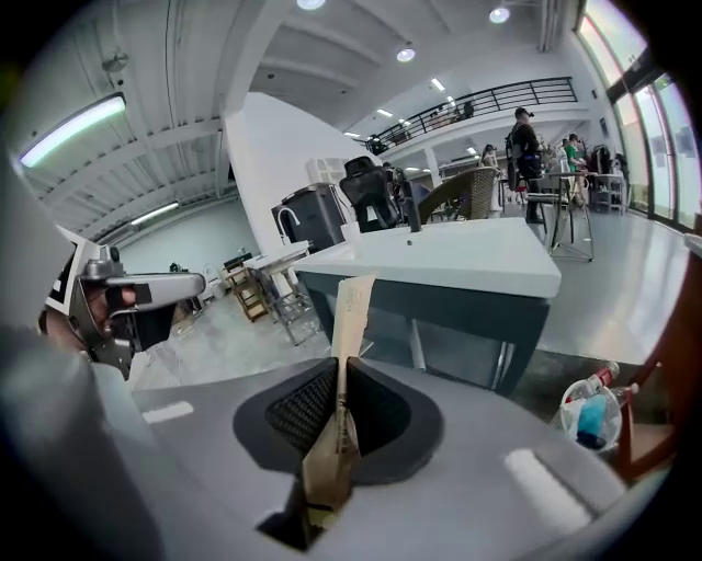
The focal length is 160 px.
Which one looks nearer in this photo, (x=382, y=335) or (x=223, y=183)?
(x=382, y=335)

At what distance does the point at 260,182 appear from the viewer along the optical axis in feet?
5.24

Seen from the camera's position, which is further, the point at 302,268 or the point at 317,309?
the point at 317,309

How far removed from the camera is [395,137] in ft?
16.75

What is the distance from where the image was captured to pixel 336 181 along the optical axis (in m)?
3.02

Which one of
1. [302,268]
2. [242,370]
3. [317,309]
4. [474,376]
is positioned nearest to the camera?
[474,376]

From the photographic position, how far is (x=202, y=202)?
3381 mm

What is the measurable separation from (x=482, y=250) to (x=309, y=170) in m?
3.41

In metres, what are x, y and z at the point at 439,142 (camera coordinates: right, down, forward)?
(2.917, -4.253, 4.005)

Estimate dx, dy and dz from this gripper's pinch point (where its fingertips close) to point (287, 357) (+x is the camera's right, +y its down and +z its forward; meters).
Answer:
(-0.478, 0.610, 1.140)

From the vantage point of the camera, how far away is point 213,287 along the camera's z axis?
386.6cm

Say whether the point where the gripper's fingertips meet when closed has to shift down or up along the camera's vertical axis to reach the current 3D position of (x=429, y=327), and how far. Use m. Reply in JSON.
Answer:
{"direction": "down", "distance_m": 0.137}

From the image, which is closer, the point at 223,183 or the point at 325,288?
the point at 325,288

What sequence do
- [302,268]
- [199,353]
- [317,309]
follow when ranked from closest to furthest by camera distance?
[302,268], [317,309], [199,353]

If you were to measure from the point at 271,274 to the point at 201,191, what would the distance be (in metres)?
4.09

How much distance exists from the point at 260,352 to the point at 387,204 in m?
1.94

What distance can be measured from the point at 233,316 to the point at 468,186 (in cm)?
328.2

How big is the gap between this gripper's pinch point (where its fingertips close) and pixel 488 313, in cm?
22.0

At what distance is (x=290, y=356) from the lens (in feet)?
4.13

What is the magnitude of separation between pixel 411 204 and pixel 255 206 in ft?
5.61

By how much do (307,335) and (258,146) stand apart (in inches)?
117.43

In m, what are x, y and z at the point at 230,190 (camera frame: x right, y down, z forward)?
(-3.120, -2.346, 3.636)

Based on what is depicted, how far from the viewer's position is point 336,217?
1.82 metres

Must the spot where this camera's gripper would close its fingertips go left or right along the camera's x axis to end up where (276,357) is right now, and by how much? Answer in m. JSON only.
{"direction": "left", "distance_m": 0.592}

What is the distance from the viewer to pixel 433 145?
4.16m

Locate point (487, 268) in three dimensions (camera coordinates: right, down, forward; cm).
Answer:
(17.6, -1.0, 17.2)

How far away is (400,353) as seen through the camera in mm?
521
